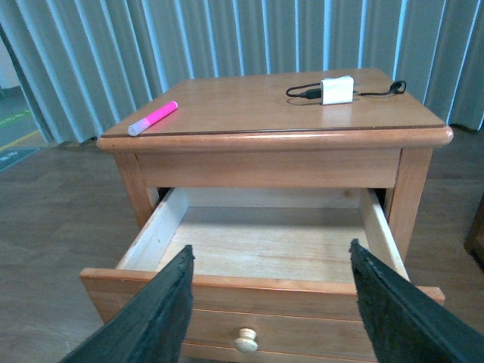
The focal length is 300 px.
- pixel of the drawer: (264, 287)
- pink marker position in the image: (153, 118)
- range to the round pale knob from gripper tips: 10.2in
